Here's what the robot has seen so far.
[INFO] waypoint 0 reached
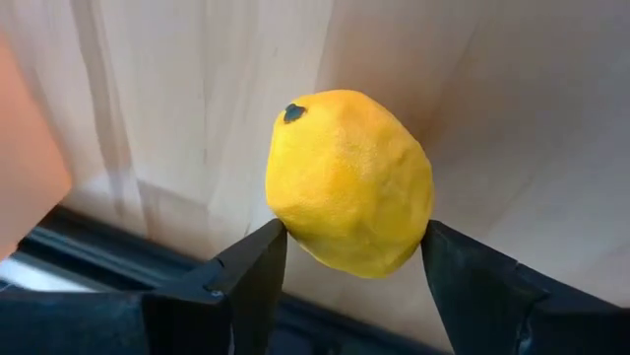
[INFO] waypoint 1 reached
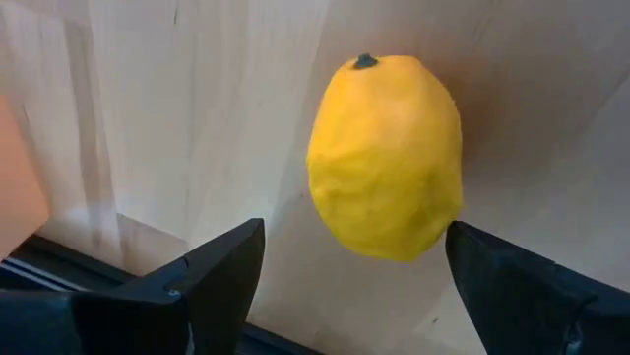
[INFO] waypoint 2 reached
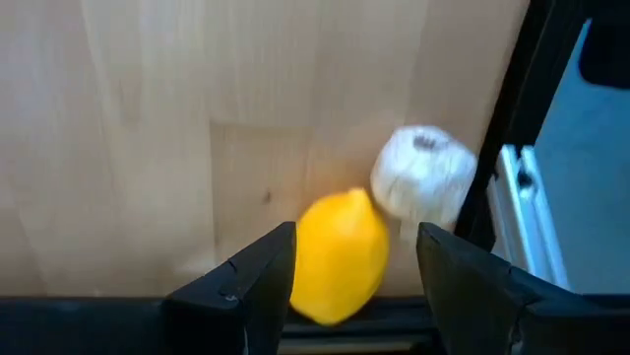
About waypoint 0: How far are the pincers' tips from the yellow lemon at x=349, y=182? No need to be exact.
3 centimeters

